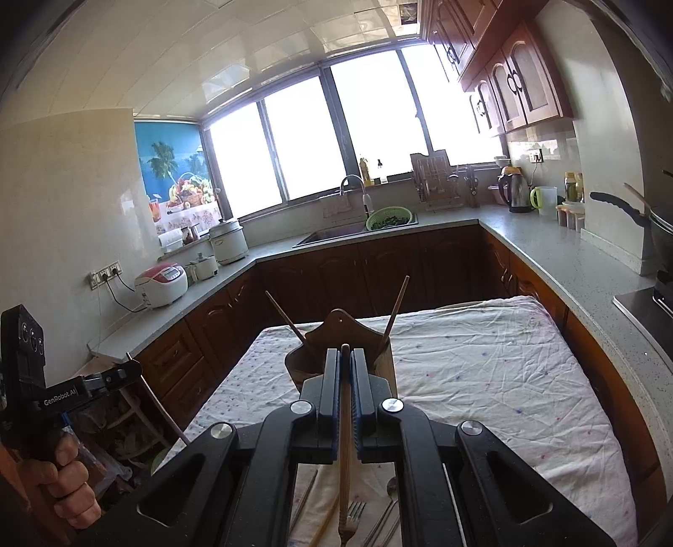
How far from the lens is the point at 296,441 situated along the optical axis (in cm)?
6.6

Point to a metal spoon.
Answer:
(391,488)

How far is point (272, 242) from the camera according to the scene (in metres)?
2.218

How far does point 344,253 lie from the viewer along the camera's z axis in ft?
5.098

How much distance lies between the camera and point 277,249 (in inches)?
71.58

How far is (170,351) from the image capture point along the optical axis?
0.989 m

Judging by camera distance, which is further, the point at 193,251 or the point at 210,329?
the point at 193,251

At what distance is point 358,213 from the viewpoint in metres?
1.958

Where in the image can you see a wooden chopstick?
(345, 442)

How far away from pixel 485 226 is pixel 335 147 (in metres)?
1.467

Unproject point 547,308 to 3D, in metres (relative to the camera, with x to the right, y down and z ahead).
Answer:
(0.594, 0.056, 0.575)

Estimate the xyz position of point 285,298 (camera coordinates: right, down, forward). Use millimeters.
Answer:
(-396, 71, 1799)

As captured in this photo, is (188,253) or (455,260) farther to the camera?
(188,253)

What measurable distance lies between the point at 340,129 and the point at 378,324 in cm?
190.2

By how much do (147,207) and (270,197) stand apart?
3.912 feet

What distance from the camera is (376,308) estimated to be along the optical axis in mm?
1653

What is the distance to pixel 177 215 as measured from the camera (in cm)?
182.4

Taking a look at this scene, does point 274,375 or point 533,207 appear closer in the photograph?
point 274,375

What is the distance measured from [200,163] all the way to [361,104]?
5.331ft
